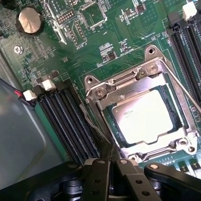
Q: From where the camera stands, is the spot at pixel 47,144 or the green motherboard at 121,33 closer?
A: the green motherboard at 121,33
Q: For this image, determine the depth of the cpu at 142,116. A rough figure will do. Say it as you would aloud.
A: fifteen centimetres
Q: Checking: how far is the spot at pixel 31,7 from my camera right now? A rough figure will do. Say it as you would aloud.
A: fourteen centimetres
